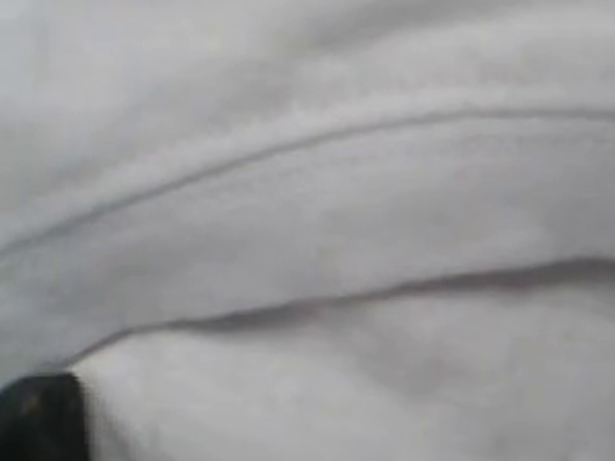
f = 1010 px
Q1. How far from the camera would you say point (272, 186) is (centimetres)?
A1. 10.9 cm

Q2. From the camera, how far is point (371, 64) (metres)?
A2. 0.103 m

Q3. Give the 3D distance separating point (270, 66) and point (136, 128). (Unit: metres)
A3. 0.017 m

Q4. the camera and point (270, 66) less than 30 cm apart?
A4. yes

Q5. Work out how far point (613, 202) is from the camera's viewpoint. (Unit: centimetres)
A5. 10.5 cm

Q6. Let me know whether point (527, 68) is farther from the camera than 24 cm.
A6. no

